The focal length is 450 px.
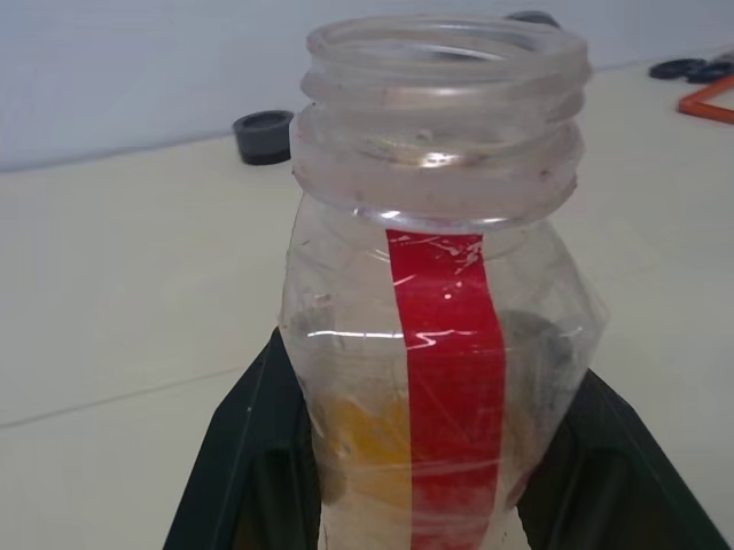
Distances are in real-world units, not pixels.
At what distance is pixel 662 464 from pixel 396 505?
1.47 inches

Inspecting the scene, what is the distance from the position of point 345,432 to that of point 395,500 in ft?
0.043

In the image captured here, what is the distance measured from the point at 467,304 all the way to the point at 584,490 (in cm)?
3.1

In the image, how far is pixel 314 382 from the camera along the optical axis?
65 millimetres

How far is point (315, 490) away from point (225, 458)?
0.017m

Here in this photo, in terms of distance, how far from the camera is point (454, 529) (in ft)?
0.220

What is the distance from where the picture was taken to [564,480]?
6.5 cm

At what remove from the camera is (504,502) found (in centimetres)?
6.6

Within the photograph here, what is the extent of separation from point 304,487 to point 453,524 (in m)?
0.023

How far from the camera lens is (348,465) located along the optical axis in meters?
0.065

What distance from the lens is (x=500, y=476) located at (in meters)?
0.064

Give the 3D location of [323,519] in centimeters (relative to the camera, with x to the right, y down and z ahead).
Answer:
(-0.7, 3.9, 7.2)

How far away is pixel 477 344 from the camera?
60 millimetres

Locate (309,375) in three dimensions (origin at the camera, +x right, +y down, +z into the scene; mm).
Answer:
(-8, 14, 66)

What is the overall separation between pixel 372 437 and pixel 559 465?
0.091 feet

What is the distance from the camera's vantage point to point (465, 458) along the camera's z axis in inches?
2.45

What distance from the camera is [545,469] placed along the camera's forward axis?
0.067 metres

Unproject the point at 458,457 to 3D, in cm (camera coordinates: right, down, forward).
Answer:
(1.3, 2.5, 6.2)
